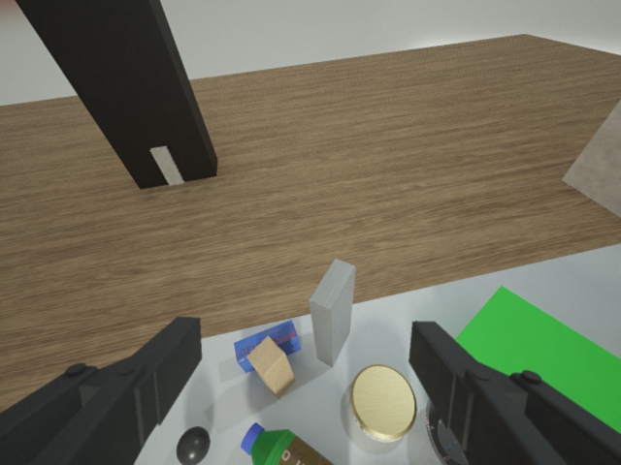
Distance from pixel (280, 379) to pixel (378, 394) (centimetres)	13.0 centimetres
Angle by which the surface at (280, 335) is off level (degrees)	0°
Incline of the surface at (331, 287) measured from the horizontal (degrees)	0°
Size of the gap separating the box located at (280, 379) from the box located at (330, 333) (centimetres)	4.5 centimetres
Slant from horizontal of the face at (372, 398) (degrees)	0°
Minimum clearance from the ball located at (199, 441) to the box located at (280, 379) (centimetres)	8.8 centimetres
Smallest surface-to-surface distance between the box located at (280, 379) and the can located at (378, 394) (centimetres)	8.1 centimetres
